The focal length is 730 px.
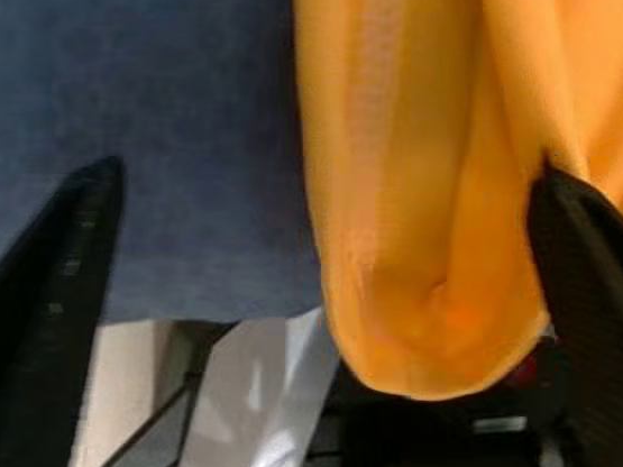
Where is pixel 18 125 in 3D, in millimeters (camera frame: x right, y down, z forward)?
(-50, -18, 120)

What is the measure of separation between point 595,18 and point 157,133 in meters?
0.075

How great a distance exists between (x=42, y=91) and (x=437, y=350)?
0.280ft

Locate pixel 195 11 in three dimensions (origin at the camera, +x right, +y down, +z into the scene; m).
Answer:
(-0.018, -0.035, 0.113)

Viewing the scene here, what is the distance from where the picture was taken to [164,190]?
0.443ft

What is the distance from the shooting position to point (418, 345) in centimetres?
14.1

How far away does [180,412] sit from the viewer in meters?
0.501

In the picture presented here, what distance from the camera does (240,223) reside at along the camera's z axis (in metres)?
0.143

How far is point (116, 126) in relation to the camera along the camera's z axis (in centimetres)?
12.3

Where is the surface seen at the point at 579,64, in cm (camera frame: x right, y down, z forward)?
(4.4, -2.8, 12.3)

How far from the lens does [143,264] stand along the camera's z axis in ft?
0.488

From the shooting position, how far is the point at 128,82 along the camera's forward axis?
0.119 metres

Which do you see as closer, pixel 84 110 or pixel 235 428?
pixel 84 110

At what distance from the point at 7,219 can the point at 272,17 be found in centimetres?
6.3

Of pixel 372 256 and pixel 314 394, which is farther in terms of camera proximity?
pixel 314 394

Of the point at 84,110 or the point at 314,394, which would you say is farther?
the point at 314,394

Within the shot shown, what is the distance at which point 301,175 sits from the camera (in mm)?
137

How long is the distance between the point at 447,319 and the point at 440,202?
0.95 inches

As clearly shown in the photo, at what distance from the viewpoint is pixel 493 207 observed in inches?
5.11

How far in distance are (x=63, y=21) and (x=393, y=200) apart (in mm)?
62

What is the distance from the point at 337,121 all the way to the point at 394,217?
0.023 metres
